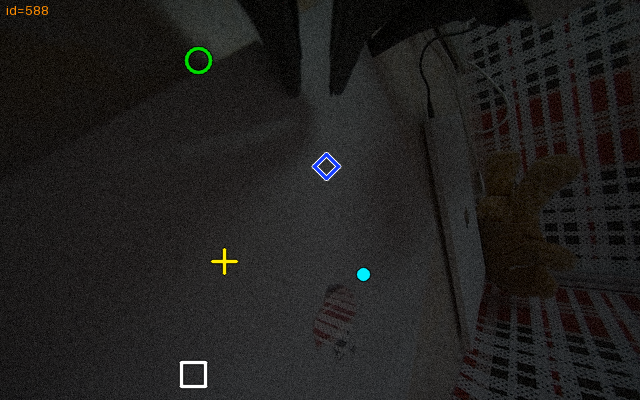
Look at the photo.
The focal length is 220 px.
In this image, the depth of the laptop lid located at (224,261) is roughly 7.1 cm.
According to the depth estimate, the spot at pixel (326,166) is 11.2 cm from the camera.
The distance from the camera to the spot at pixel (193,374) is 6.2 cm.
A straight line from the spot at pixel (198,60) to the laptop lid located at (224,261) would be 7.0 cm long.
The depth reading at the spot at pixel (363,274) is 13.0 cm.
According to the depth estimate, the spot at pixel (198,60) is 8.5 cm from the camera.
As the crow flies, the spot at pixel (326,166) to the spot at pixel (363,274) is 6.2 cm.
